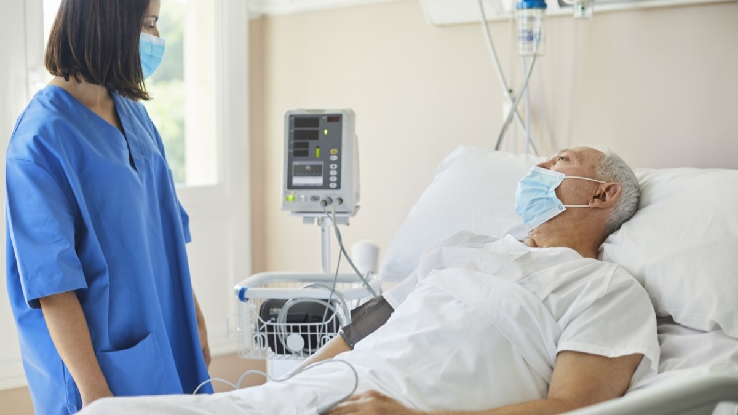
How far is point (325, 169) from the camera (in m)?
2.17
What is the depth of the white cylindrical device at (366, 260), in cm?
232.4
